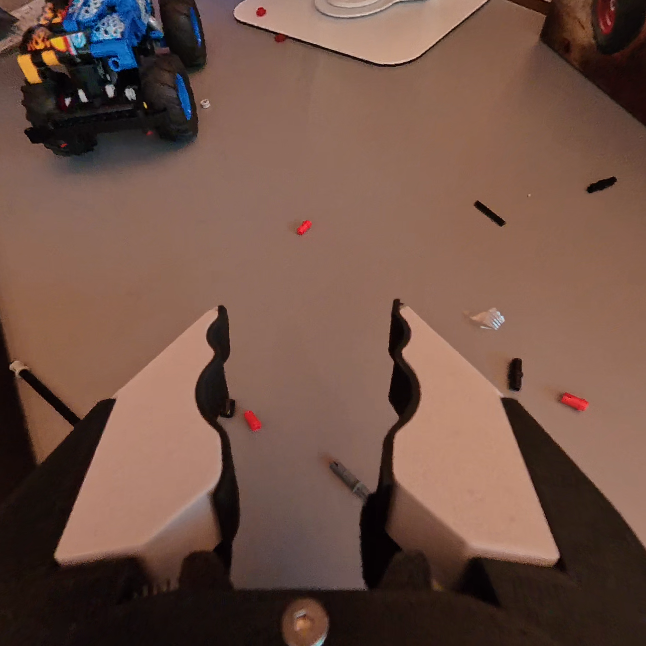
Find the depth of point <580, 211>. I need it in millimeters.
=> 253 millimetres
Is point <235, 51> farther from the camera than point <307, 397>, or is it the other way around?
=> point <235, 51>
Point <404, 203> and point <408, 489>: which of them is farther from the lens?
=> point <404, 203>
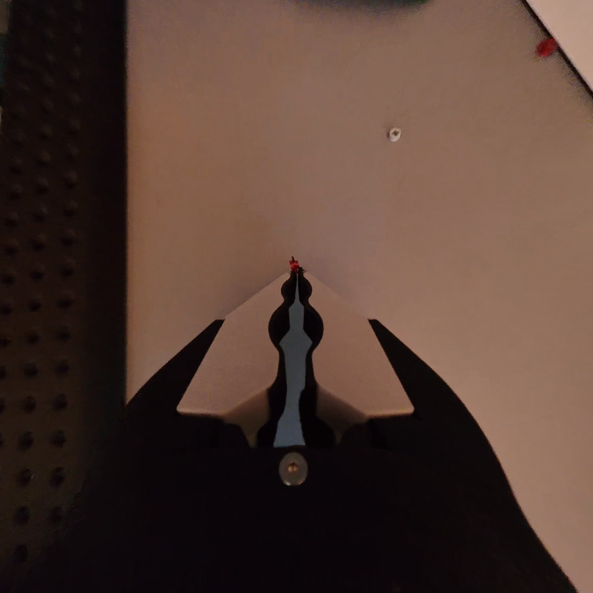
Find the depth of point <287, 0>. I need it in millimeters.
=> 200 millimetres
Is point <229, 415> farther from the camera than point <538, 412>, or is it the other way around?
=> point <538, 412>
